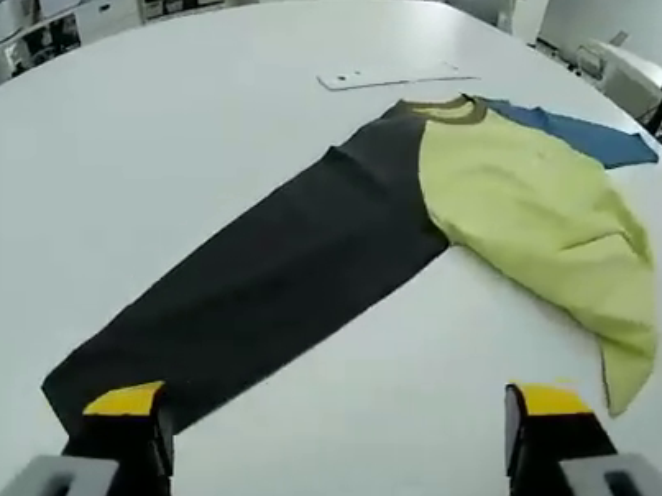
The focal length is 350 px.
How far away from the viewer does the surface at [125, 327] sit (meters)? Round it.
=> 0.20 meters.
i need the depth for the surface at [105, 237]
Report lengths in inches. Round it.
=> 10 inches.
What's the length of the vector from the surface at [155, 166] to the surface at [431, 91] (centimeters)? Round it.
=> 38 centimeters.
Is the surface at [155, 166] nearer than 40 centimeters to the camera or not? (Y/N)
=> Y.
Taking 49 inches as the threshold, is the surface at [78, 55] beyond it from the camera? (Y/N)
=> N.
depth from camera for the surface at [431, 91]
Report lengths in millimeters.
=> 446 millimeters.
